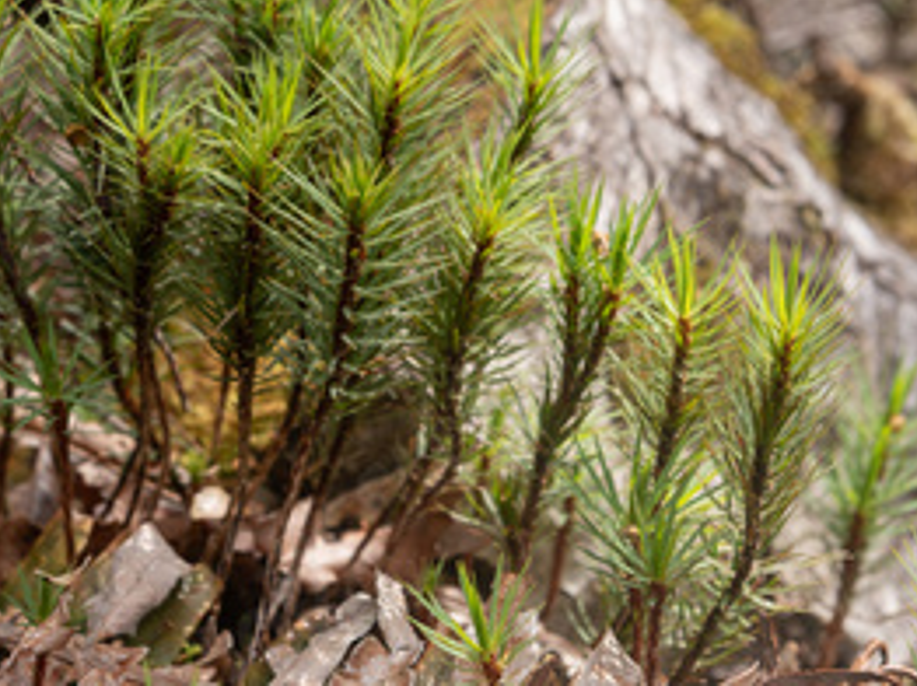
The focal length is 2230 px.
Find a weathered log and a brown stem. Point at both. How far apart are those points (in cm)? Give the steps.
Weathered log: pixel (768, 197), depth: about 39.1 cm
Brown stem: pixel (845, 589), depth: about 32.9 cm
Difference in the image plane: about 5.5 cm
Depth difference = 39.1 - 32.9 = 6.2 cm
Distance = sqrt(difference in the image plane^2 + depth difference^2) = sqrt(5.5^2 + 6.2^2) = 8.3 cm
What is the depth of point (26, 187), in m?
0.31
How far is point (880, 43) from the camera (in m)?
0.66
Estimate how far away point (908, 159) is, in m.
0.51
